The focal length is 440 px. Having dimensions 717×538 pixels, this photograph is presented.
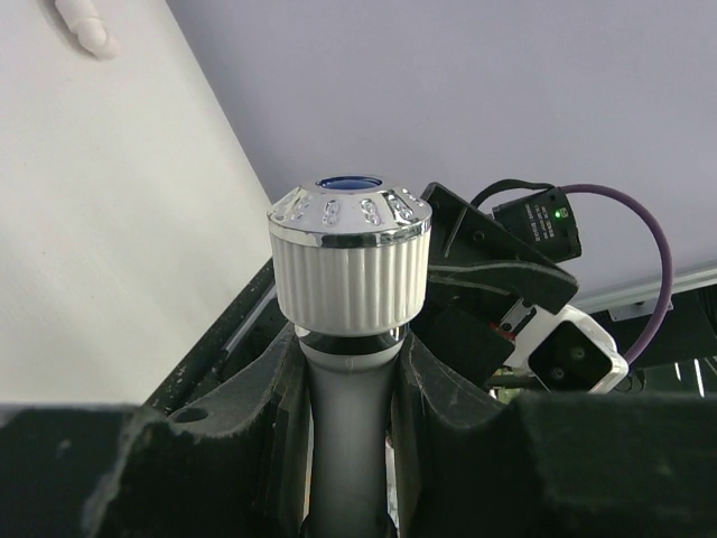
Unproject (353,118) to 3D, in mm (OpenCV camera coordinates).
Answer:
(-11, -266, 762)

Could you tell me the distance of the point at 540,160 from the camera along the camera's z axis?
0.73 meters

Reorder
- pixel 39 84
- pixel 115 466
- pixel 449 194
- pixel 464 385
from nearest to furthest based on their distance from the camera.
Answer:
1. pixel 115 466
2. pixel 464 385
3. pixel 449 194
4. pixel 39 84

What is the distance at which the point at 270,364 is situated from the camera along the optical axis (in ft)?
0.32

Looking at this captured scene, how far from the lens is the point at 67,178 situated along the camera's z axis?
43.3 centimetres

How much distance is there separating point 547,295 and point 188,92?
2.054ft

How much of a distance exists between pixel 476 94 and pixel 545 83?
10.4 centimetres

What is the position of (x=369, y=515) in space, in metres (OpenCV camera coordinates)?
(0.002, 0.060, 0.108)

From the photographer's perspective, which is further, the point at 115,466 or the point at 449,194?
the point at 449,194

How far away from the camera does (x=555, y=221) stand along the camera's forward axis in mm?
308

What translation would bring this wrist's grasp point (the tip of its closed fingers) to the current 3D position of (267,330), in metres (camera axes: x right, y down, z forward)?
(-0.127, 0.064, 0.473)

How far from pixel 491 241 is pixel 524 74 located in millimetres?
560

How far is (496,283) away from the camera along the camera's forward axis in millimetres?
226

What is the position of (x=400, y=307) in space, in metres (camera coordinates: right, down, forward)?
(0.009, 0.008, 0.101)

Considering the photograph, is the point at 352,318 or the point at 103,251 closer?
the point at 352,318

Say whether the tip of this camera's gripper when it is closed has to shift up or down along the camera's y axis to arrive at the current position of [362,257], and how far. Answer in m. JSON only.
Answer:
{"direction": "up", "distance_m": 0.021}

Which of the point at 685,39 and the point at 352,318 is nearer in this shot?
the point at 352,318

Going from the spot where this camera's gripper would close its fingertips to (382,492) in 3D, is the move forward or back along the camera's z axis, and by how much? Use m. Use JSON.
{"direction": "back", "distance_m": 0.039}

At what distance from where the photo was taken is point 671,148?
2.260ft

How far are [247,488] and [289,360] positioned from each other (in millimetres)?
44

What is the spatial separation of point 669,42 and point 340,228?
0.77m

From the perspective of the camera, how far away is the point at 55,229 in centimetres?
40.6

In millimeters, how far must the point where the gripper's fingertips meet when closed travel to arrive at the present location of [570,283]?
145

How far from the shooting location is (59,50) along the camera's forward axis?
1.535 ft

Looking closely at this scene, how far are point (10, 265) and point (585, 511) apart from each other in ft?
1.48

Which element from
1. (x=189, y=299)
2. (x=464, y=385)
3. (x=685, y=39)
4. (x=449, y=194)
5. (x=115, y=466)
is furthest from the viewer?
(x=685, y=39)

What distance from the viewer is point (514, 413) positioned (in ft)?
0.13
